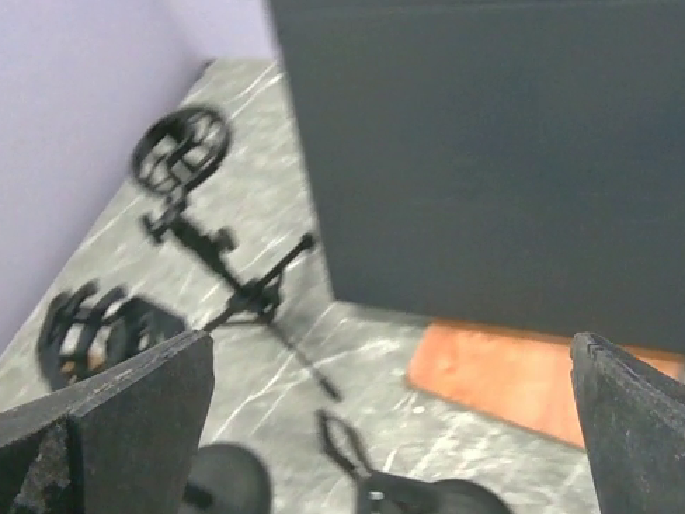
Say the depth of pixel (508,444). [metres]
Close to 0.499 metres.

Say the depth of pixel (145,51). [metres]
Close to 0.927 metres.

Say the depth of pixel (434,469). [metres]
Close to 0.511 metres.

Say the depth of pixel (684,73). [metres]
Close to 0.353 metres.

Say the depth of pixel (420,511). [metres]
Close to 0.291 metres.

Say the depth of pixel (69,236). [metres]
Close to 0.867 metres.

